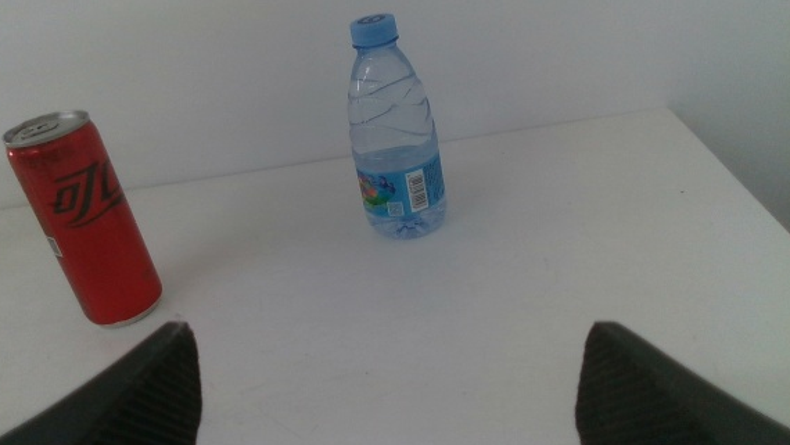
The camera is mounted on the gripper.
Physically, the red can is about 6 in in length.
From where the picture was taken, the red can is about 16 in away.
